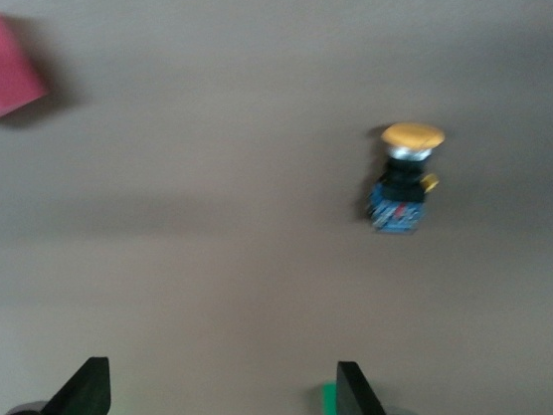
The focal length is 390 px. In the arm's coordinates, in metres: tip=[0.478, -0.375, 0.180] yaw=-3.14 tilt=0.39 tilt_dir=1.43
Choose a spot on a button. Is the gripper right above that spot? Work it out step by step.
Button: at (402, 182)
Where the gripper would land: (247, 210)
Offset right in the image ≈ 0.115 m
Offset up in the image ≈ 0.036 m
Image right, in the arm's axes = (cos(yaw), sin(yaw)) = (cos(-3.14), sin(-3.14)) = (-1.000, -0.002)
Image up, in the arm's axes = (-sin(yaw), cos(yaw)) = (0.002, -1.000)
Move = offset right × image right + offset up × image up = 0.115 × (-1.000, -0.002) + 0.036 × (0.002, -1.000) = (-0.115, -0.036) m
New position = tip + move = (0.478, -0.375) + (-0.115, -0.036) = (0.363, -0.411) m
Length of the move = √((-0.115)² + (-0.036)²) = 0.121 m
Lined up (within 0.02 m)? 0.121 ≥ 0.02, so no
